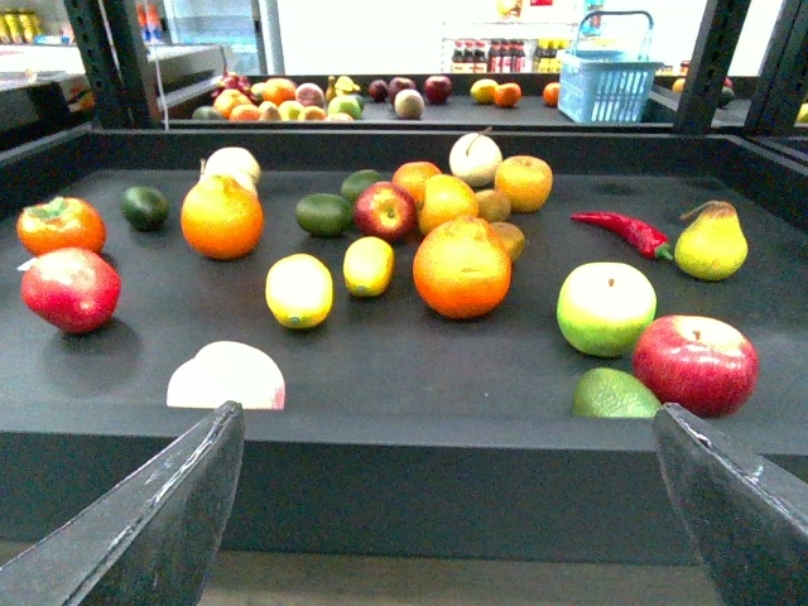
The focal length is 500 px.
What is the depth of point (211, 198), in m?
0.595
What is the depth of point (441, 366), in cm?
44.7
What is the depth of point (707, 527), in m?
0.085
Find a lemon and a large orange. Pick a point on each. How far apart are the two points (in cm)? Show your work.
Lemon: pixel (299, 288), depth ≈ 47.6 cm
Large orange: pixel (463, 265), depth ≈ 47.9 cm
Difference across the image ≈ 15.7 cm
Depth difference = 47.9 − 47.6 = 0.3 cm
Straight-line distance = √(difference across the image² + depth difference²) = √(15.7² + 0.3²) = 15.7 cm
